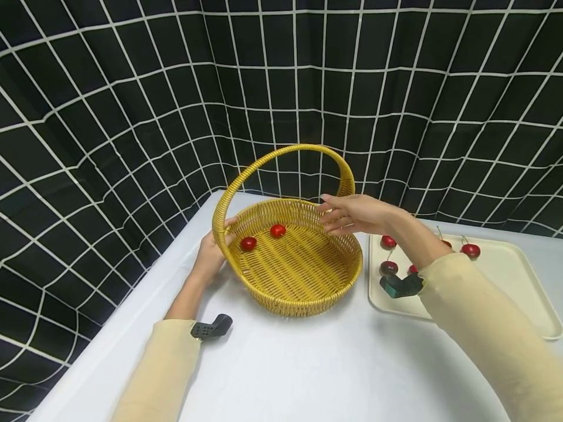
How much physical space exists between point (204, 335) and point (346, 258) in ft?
0.957

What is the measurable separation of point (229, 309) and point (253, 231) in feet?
0.606

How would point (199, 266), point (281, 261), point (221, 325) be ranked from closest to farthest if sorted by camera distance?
point (221, 325), point (199, 266), point (281, 261)

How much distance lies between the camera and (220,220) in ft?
1.217

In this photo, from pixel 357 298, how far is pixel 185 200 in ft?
1.605

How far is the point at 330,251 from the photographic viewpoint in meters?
0.570

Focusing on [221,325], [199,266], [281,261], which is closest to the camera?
[221,325]

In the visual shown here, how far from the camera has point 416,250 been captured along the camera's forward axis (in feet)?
1.132

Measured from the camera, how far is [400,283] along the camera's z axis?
35.8 cm

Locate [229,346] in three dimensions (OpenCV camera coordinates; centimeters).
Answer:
(-8.0, 23.4, 44.0)

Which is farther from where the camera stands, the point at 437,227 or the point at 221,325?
the point at 437,227

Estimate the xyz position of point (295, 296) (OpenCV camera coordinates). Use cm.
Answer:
(2.5, 16.8, 49.6)

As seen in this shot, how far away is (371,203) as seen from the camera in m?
0.402

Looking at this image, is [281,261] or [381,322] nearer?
[381,322]

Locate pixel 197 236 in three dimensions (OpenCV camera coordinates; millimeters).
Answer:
(-187, 62, 632)

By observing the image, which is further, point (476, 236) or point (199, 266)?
point (476, 236)

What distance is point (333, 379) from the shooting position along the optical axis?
1.284 ft

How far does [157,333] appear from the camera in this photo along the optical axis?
0.394 metres

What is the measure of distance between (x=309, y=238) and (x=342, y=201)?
0.192 meters

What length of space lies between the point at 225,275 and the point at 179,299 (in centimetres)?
12.1

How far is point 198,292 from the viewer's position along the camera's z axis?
451 millimetres

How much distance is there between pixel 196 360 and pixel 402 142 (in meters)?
0.545

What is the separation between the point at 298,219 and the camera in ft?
2.048
